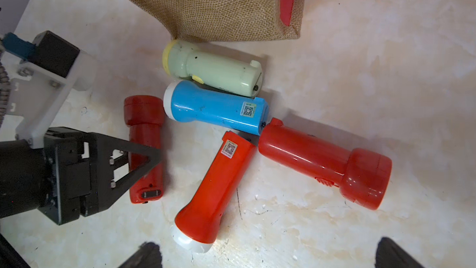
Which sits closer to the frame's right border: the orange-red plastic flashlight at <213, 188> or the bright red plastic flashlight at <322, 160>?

the bright red plastic flashlight

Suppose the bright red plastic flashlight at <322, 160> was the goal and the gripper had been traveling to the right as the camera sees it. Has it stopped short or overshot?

stopped short

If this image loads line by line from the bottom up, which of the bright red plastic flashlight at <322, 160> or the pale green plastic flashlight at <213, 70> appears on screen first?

the bright red plastic flashlight

